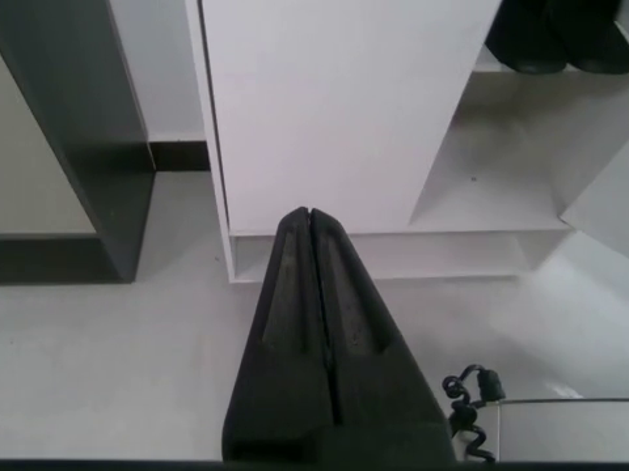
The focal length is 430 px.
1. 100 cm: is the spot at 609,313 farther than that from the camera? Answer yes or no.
No.
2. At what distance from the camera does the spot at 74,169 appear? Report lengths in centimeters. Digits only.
44.0
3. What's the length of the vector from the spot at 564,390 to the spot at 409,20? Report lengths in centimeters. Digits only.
53.4
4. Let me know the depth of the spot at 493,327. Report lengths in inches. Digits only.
25.6
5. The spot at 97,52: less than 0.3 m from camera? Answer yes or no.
No.
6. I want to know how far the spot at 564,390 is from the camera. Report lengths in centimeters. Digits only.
60.8
